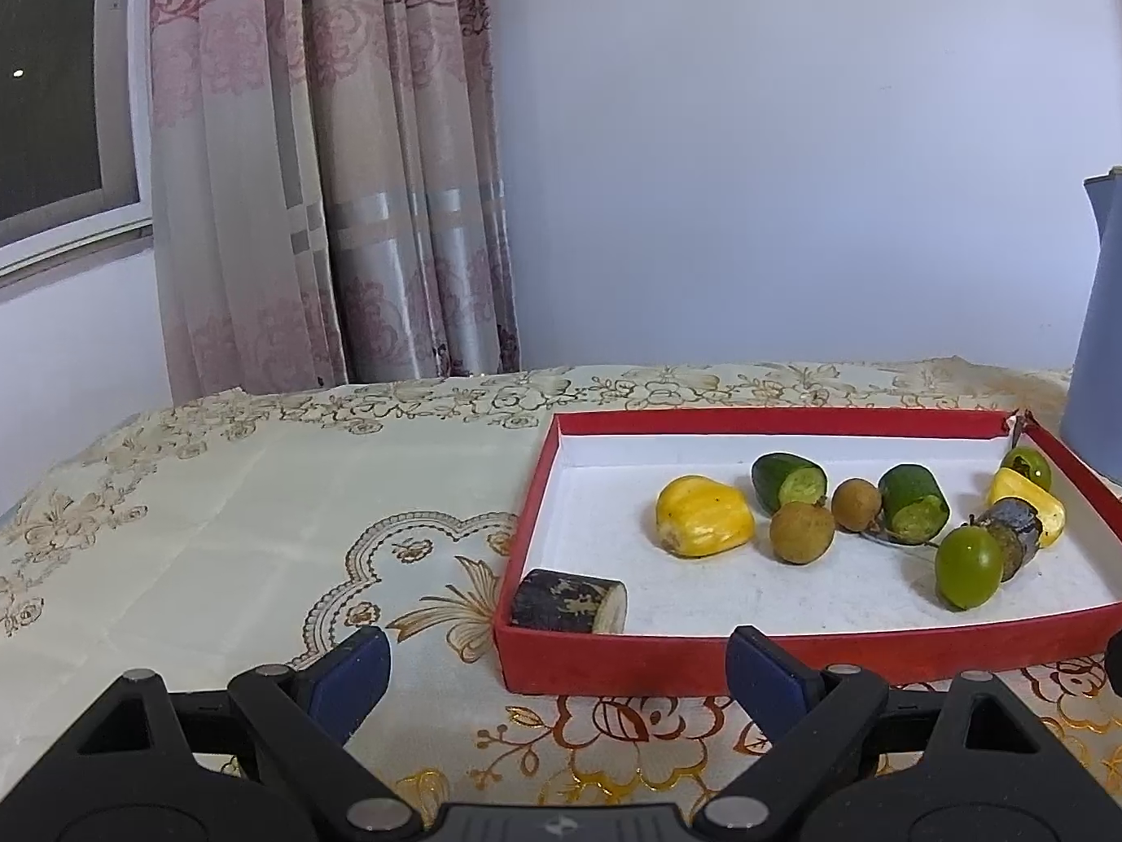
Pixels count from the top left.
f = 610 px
Of the small tan round fruit at column 801, row 529 and the yellow pod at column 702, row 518, which object has the smaller physical size?
The small tan round fruit
Does the small tan round fruit at column 801, row 529 have to shift right or left so it's in the horizontal middle of the photo?
Left
